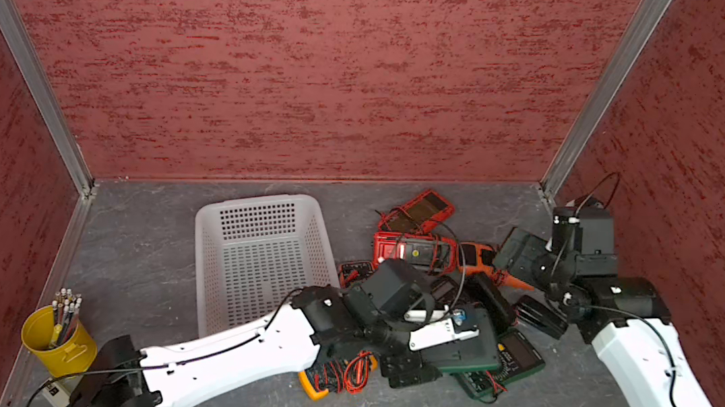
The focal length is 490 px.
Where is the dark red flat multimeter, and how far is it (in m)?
(420, 214), 1.132 m
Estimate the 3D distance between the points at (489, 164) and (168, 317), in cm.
85.6
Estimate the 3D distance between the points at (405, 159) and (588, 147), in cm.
41.6
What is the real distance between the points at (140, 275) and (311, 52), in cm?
58.9
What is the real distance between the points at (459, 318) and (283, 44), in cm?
64.2
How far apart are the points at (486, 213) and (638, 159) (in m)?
0.32
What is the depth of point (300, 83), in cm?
104.4
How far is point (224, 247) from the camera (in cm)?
109.6
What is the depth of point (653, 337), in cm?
48.8
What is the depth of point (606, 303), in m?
0.51
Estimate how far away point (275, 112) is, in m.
1.11
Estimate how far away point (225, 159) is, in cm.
120.7
